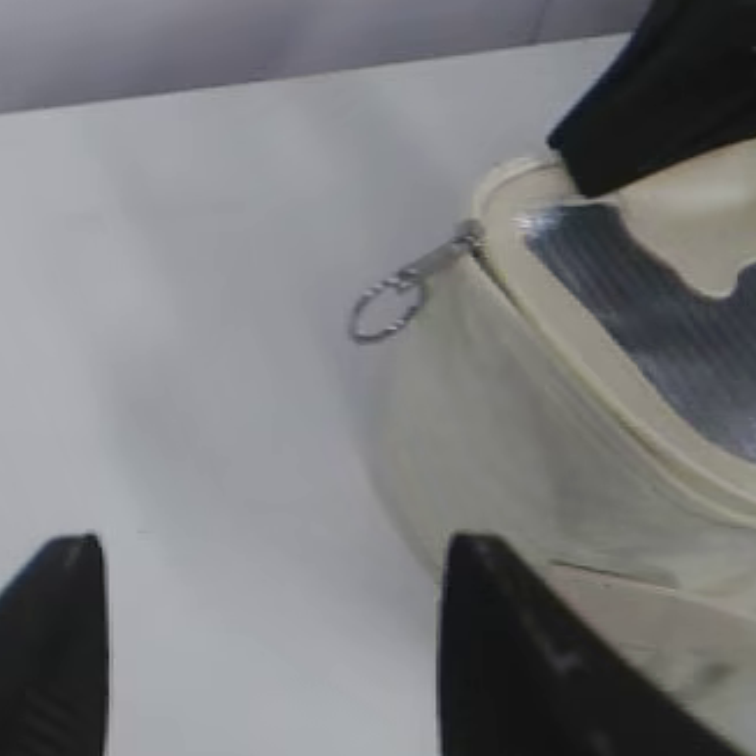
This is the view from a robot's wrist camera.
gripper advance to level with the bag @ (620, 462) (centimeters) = 16
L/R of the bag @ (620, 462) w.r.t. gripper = right
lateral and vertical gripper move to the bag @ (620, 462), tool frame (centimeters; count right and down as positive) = 9, 7
